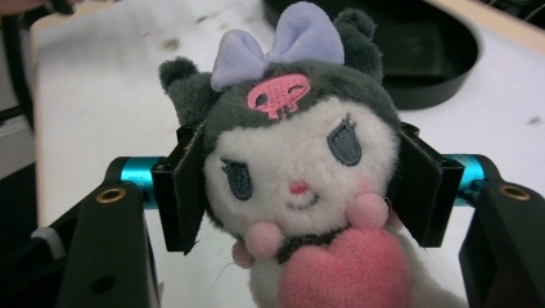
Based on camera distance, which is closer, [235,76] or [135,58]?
[235,76]

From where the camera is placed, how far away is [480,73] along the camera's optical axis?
287mm

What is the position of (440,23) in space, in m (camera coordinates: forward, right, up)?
(0.307, 0.186, 0.144)

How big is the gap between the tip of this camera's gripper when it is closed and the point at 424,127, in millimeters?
193

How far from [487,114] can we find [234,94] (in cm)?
26.6

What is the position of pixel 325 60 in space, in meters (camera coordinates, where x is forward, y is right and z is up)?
(0.095, 0.018, 0.032)

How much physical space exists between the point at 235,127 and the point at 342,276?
0.051 metres

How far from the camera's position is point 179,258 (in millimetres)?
202

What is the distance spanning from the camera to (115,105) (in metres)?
0.307

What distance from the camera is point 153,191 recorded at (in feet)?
0.251

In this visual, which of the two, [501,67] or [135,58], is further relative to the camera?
[135,58]

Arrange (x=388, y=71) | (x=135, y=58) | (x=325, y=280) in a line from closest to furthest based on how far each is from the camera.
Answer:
(x=325, y=280), (x=388, y=71), (x=135, y=58)

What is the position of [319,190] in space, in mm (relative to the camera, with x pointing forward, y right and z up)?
(78, 13, -10)

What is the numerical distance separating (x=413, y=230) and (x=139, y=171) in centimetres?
8.6

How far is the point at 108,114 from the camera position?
0.299 m

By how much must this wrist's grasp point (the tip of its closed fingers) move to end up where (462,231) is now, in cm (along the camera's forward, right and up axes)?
(8.3, 12.5, -4.9)

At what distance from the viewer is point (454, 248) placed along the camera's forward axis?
190 millimetres

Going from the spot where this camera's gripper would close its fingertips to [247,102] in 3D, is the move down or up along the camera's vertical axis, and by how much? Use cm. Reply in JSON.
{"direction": "up", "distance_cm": 2.3}

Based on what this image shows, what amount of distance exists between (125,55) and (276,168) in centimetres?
36.6

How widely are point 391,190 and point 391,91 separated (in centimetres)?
18.4

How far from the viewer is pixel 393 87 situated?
247mm

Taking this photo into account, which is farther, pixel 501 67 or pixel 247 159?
pixel 501 67

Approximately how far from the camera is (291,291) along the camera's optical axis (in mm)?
69

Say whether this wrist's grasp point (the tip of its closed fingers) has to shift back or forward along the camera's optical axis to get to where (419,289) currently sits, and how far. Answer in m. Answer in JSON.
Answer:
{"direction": "forward", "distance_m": 0.065}

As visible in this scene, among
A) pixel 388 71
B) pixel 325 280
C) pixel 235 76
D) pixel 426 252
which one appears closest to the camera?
pixel 325 280

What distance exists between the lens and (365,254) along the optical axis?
0.229ft

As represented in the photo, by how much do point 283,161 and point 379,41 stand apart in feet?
0.920
